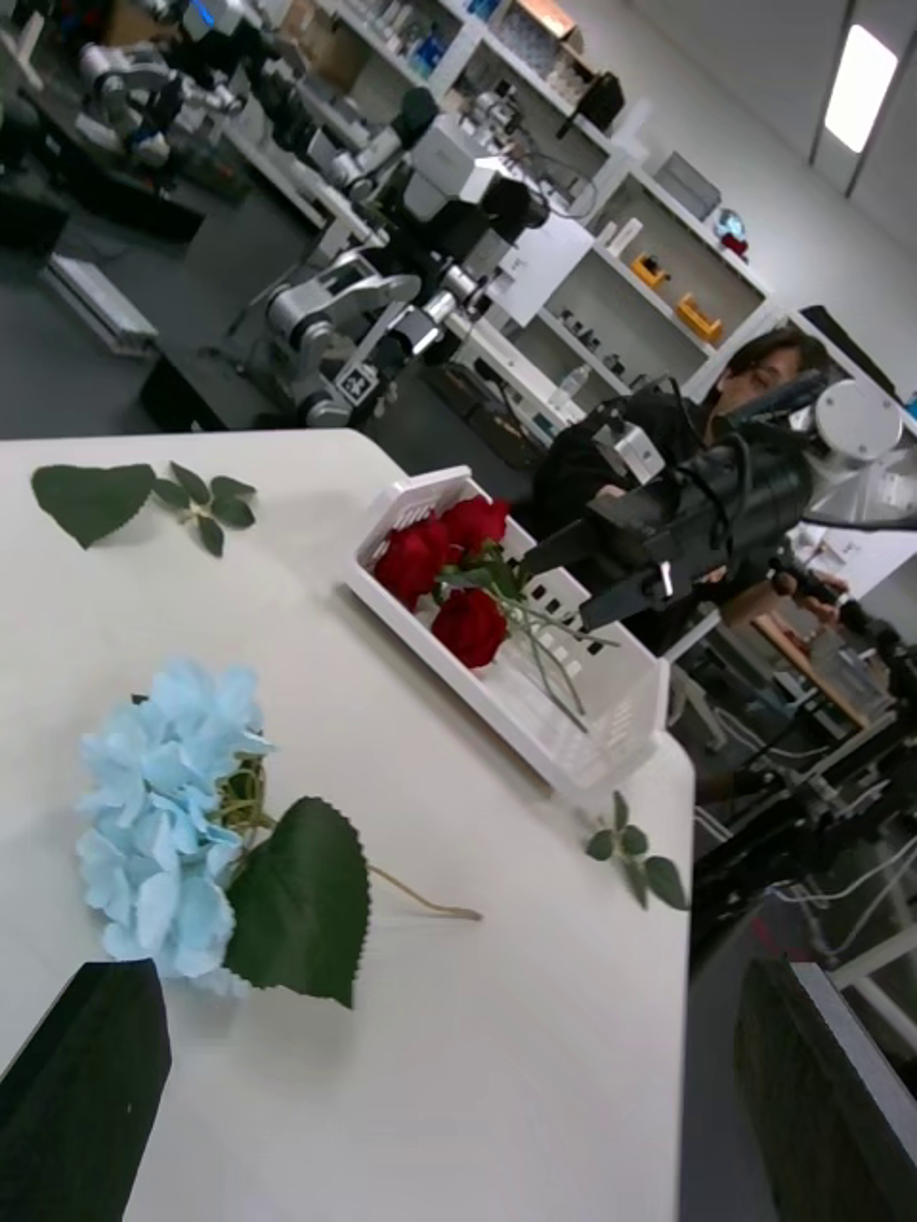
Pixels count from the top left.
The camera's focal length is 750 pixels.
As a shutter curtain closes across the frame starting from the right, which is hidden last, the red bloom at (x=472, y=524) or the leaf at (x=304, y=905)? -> the leaf
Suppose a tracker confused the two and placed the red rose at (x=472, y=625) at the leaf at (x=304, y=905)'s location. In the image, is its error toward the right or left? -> left
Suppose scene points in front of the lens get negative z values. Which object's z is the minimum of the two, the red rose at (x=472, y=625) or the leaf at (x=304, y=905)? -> the red rose
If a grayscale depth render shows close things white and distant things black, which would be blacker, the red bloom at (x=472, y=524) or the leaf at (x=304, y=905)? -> the red bloom
